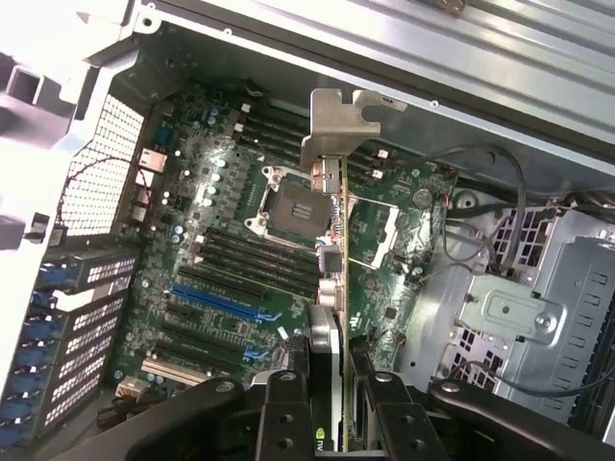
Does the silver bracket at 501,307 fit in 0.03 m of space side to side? no
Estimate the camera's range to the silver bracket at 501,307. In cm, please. That's 31.6 cm.
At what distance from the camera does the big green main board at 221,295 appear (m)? 0.388 m or so.
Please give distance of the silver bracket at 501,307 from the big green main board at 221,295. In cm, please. It's about 26.1 cm.
